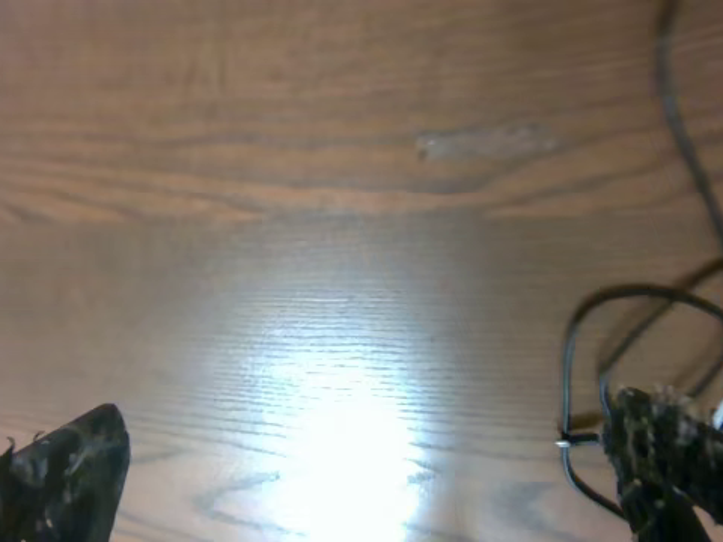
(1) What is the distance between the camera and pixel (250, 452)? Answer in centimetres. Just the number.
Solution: 36.9
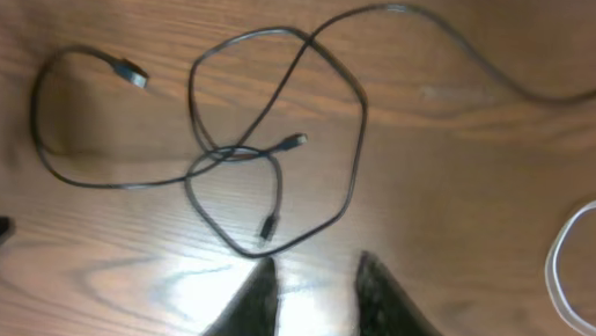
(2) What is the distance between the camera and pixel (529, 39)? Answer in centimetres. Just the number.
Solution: 39.6
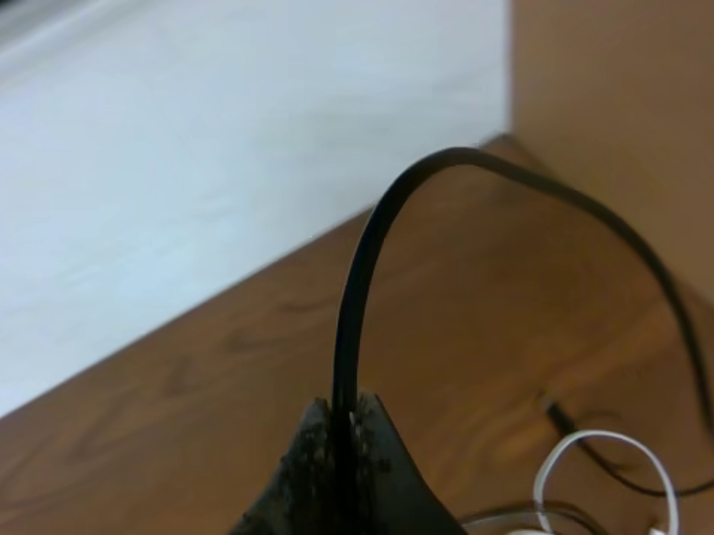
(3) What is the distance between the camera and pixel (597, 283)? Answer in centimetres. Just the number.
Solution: 54.8
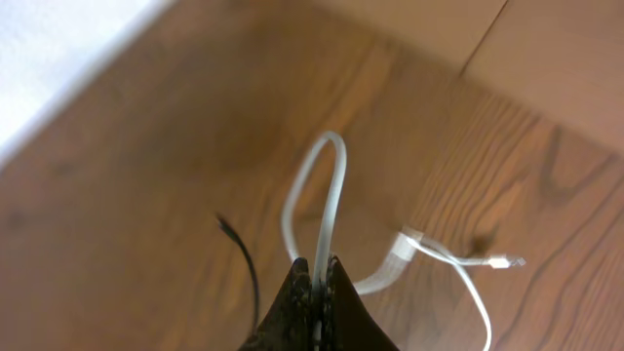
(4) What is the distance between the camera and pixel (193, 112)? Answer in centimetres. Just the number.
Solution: 40.1
